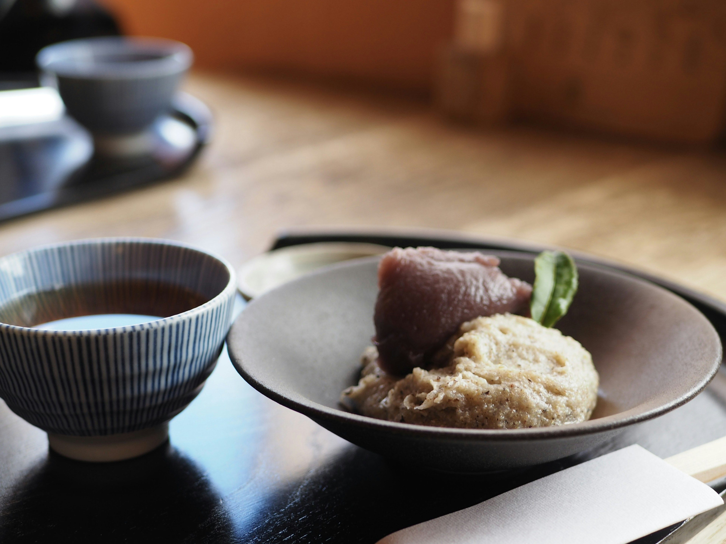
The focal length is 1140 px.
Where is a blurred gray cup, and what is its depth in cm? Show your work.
Location: (117, 86)
Edge pixels: (43, 77), (175, 91)
Span in pixels = sqrt((175 - 43)^2 + (91 - 77)^2) = 133 px
True span ≈ 8.9 cm
Distance = focal length * true span / span in pixels = 1140 * 8.9 / 133 = 76.3 cm
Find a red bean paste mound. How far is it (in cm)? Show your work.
Location: (435, 301)
Edge pixels: (376, 328), (502, 272)
Span in pixels = sqrt((502 - 376)^2 + (328 - 272)^2) = 138 px
True span ≈ 4.9 cm
Distance = focal length * true span / span in pixels = 1140 * 4.9 / 138 = 40.5 cm
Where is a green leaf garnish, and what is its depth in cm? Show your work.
Location: (552, 286)
Edge pixels: (545, 326), (559, 251)
Span in pixels = sqrt((559 - 545)^2 + (326 - 251)^2) = 76 px
True span ≈ 2.8 cm
Distance = focal length * true span / span in pixels = 1140 * 2.8 / 76 = 42.0 cm
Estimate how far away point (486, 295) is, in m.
0.411
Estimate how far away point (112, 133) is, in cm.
75.1
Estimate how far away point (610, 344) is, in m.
0.429
